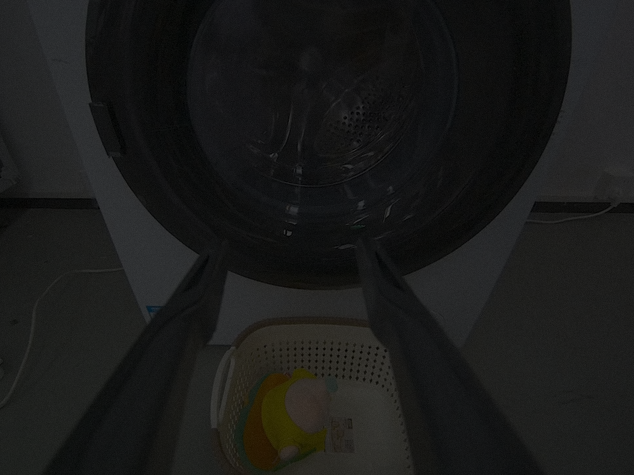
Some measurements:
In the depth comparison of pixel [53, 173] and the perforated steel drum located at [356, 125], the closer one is the perforated steel drum located at [356, 125].
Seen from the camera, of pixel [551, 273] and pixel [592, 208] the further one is pixel [592, 208].
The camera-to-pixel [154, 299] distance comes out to 541 millimeters.
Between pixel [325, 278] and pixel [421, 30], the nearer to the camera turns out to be pixel [421, 30].
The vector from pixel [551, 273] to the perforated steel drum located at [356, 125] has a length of 762 millimeters.
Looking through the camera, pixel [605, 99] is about 885 millimeters away.
